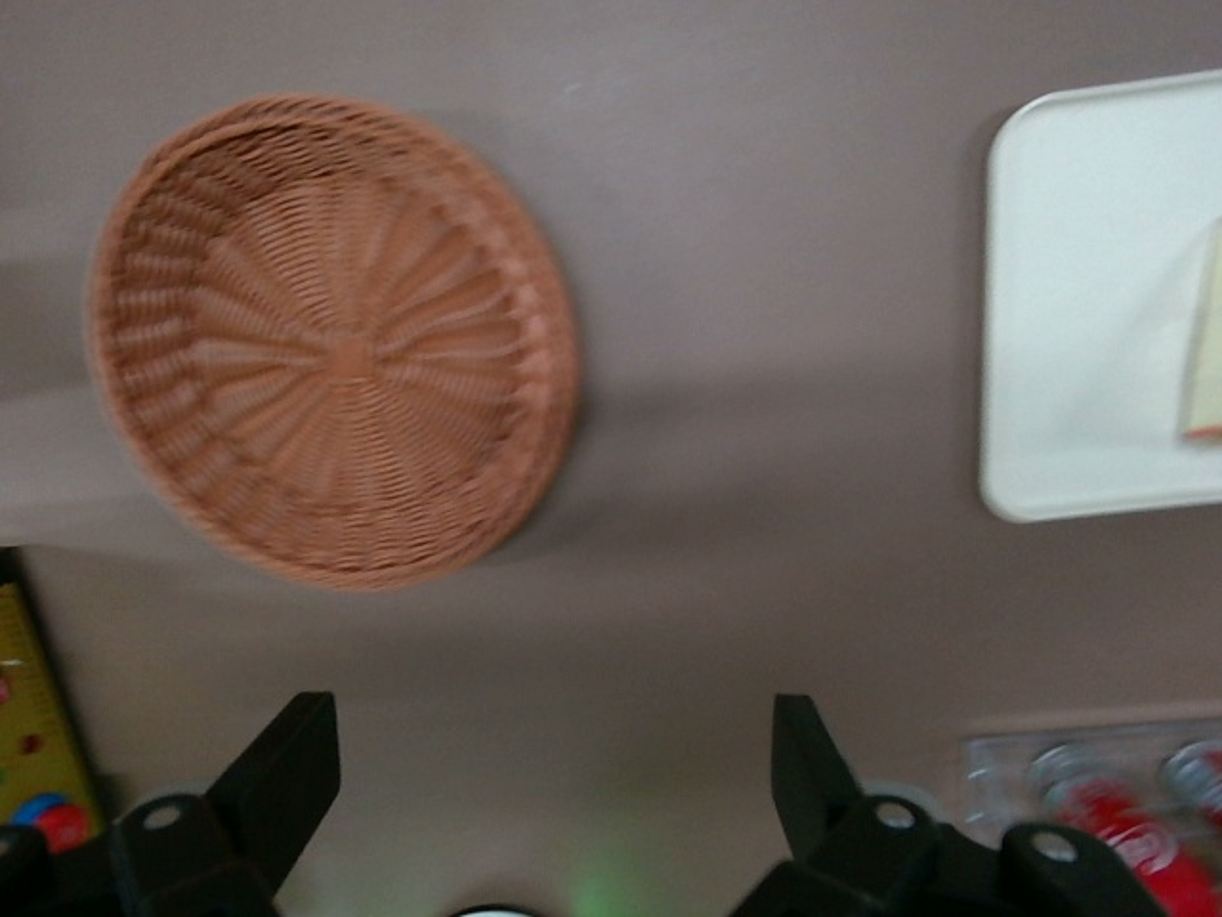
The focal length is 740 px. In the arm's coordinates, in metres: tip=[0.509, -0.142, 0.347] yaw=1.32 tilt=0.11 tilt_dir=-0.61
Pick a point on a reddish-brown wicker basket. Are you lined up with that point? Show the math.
Reddish-brown wicker basket: at (333, 335)
Going straight down, the gripper lands at: (615, 406)
Offset right in the image ≈ -0.181 m
Offset up in the image ≈ 0.051 m
Image right, in the arm's axes = (cos(yaw), sin(yaw)) = (cos(1.32), sin(1.32)) = (0.248, 0.969)
Image up, in the arm's axes = (-sin(yaw), cos(yaw)) = (-0.969, 0.248)
Move = offset right × image right + offset up × image up = -0.181 × (0.248, 0.969) + 0.051 × (-0.969, 0.248) = (-0.094, -0.163) m
Goal = tip + move = (0.509, -0.142) + (-0.094, -0.163) = (0.415, -0.305) m
Length of the move = √((-0.094)² + (-0.163)²) = 0.188 m
Lined up (within 0.02 m)? 0.188 ≥ 0.02, so no
